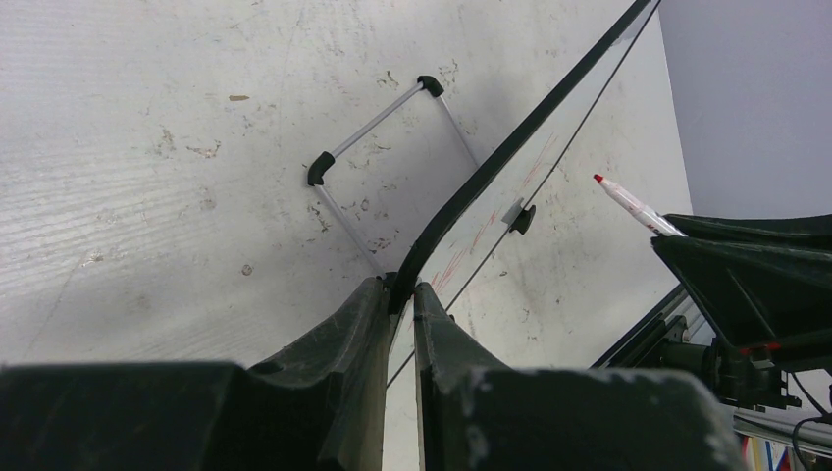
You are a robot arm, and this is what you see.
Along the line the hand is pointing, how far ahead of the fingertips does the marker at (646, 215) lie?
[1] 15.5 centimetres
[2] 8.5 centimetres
2
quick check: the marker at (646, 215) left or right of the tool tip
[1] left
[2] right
2
